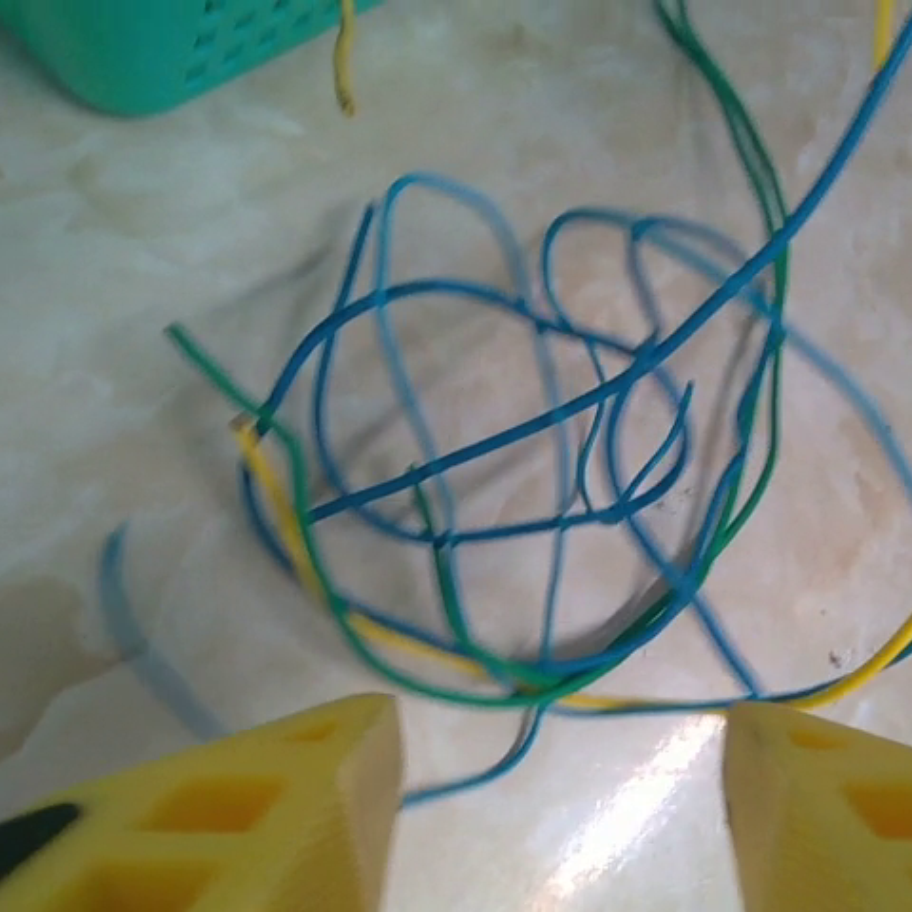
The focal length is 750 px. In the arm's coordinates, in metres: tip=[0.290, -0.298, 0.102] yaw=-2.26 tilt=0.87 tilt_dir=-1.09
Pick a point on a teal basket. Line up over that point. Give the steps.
Teal basket: pixel (133, 57)
Spot straight below the gripper: (397, 724)
Error right in the image ≈ -0.075 m
Error up in the image ≈ 0.132 m
Image right, in the arm's axes = (cos(yaw), sin(yaw)) = (cos(-2.26), sin(-2.26)) = (-0.636, -0.772)
Image up, in the arm's axes = (-sin(yaw), cos(yaw)) = (0.772, -0.636)
Move = error right × image right + error up × image up = -0.075 × (-0.636, -0.772) + 0.132 × (0.772, -0.636) = (0.150, -0.026) m
Target = tip + move = (0.290, -0.298) + (0.150, -0.026) = (0.440, -0.324) m
Distance to move = √(0.150² + (-0.026)²) = 0.152 m
Lined up before moving (within 0.02 m)? 0.152 ≥ 0.02, so no
